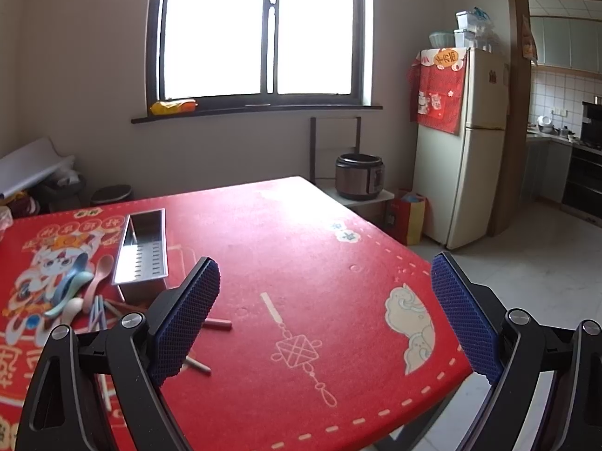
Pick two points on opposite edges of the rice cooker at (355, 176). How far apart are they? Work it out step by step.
Actual span ≈ 26.6 cm
Edge pixels: (335, 176), (383, 176)
Span in the image = 383 − 335 = 48 px
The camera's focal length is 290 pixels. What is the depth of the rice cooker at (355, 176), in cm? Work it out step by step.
Depth = focal length × actual span / span in the image = 290 × 26.6 / 48 = 160.7 cm
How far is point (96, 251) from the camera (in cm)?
46.5
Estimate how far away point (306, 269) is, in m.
0.478
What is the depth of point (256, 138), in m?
1.603
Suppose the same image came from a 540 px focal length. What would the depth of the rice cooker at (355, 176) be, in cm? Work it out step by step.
Depth = focal length × actual span / span in the image = 540 × 26.6 / 48 = 299.2 cm
